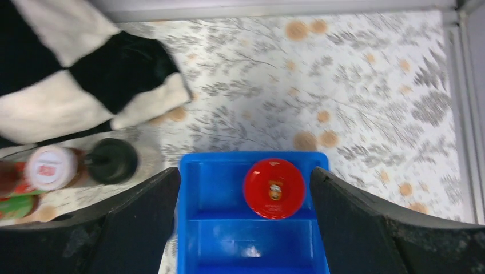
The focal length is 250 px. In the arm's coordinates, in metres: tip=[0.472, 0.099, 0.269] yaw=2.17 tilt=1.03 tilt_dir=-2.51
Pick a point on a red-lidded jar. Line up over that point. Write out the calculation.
Red-lidded jar: pixel (275, 188)
Spot straight below the gripper: (251, 173)
Error right in the image ≈ 0.026 m
Error up in the image ≈ -0.015 m
Image right, in the arm's axes = (cos(yaw), sin(yaw)) = (cos(2.17), sin(2.17)) = (-0.564, 0.826)
Image up, in the arm's axes = (-sin(yaw), cos(yaw)) = (-0.826, -0.564)
Move = error right × image right + error up × image up = 0.026 × (-0.564, 0.826) + (-0.015) × (-0.826, -0.564) = (-0.002, 0.030) m
Goal = tip + move = (0.472, 0.099) + (-0.002, 0.030) = (0.470, 0.129) m
Length of the move = √((-0.002)² + 0.030²) = 0.030 m
Lined up before moving (within 0.02 m)? 0.030 ≥ 0.02, so no
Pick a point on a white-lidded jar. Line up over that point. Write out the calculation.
White-lidded jar: pixel (52, 162)
Spot straight below the gripper: (251, 173)
Error right in the image ≈ -0.269 m
Error up in the image ≈ 0.017 m
Image right, in the arm's axes = (cos(yaw), sin(yaw)) = (cos(2.17), sin(2.17)) = (-0.564, 0.826)
Image up, in the arm's axes = (-sin(yaw), cos(yaw)) = (-0.826, -0.564)
Move = error right × image right + error up × image up = -0.269 × (-0.564, 0.826) + 0.017 × (-0.826, -0.564) = (0.138, -0.232) m
Goal = tip + move = (0.472, 0.099) + (0.138, -0.232) = (0.610, -0.133) m
Length of the move = √(0.138² + (-0.232)²) = 0.270 m
Lined up before moving (within 0.02 m)? 0.270 ≥ 0.02, so no
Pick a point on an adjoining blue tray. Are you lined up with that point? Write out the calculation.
Adjoining blue tray: pixel (233, 242)
Spot straight below the gripper: (251, 173)
Error right in the image ≈ -0.035 m
Error up in the image ≈ -0.107 m
Image right, in the arm's axes = (cos(yaw), sin(yaw)) = (cos(2.17), sin(2.17)) = (-0.564, 0.826)
Image up, in the arm's axes = (-sin(yaw), cos(yaw)) = (-0.826, -0.564)
Move = error right × image right + error up × image up = -0.035 × (-0.564, 0.826) + (-0.107) × (-0.826, -0.564) = (0.108, 0.031) m
Goal = tip + move = (0.472, 0.099) + (0.108, 0.031) = (0.580, 0.130) m
Length of the move = √(0.108² + 0.031²) = 0.112 m
Lined up (within 0.02 m)? 0.112 ≥ 0.02, so no
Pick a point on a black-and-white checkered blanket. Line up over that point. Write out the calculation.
Black-and-white checkered blanket: pixel (91, 80)
Spot straight below the gripper: (251, 173)
Error right in the image ≈ -0.245 m
Error up in the image ≈ 0.144 m
Image right, in the arm's axes = (cos(yaw), sin(yaw)) = (cos(2.17), sin(2.17)) = (-0.564, 0.826)
Image up, in the arm's axes = (-sin(yaw), cos(yaw)) = (-0.826, -0.564)
Move = error right × image right + error up × image up = -0.245 × (-0.564, 0.826) + 0.144 × (-0.826, -0.564) = (0.019, -0.284) m
Goal = tip + move = (0.472, 0.099) + (0.019, -0.284) = (0.491, -0.185) m
Length of the move = √(0.019² + (-0.284)²) = 0.285 m
Lined up before moving (within 0.02 m)? 0.285 ≥ 0.02, so no
